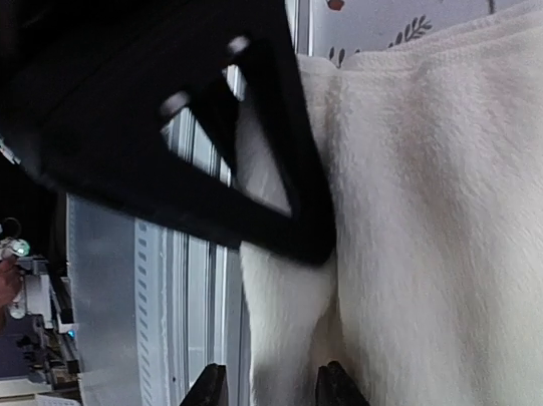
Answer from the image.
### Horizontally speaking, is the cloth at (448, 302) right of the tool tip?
Yes

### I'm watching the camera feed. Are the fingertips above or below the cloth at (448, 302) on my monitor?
Below

